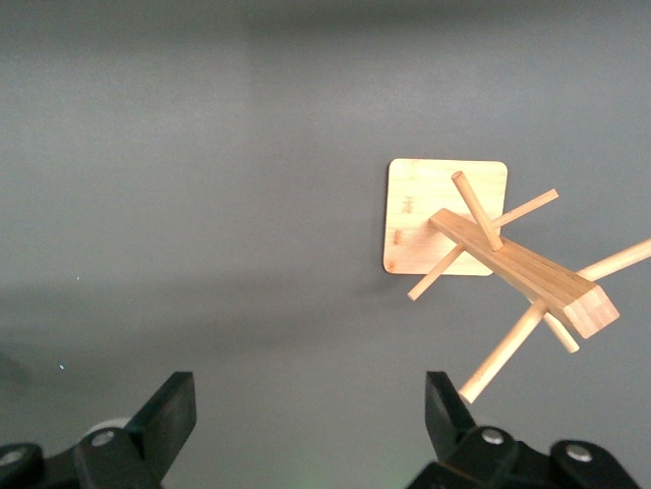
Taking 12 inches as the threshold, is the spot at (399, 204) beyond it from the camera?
yes
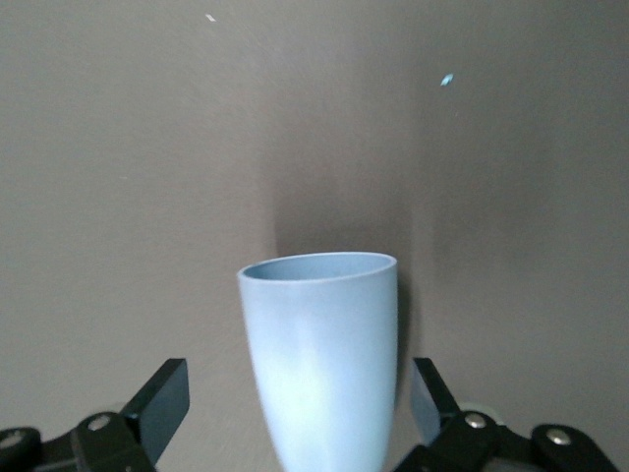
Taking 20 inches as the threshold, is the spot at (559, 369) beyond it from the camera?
no
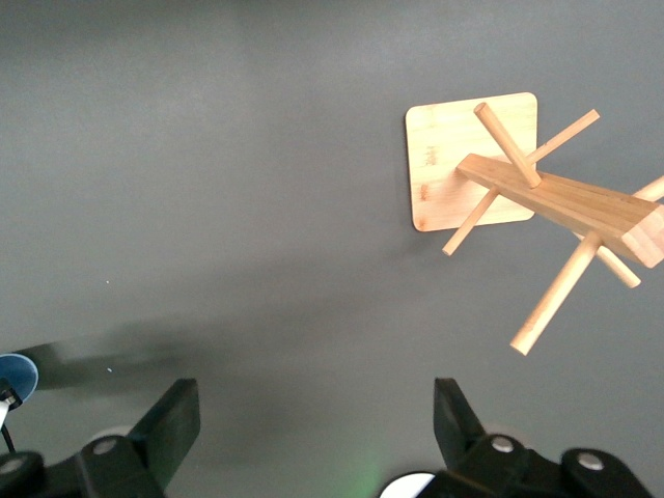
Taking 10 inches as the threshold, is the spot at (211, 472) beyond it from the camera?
yes
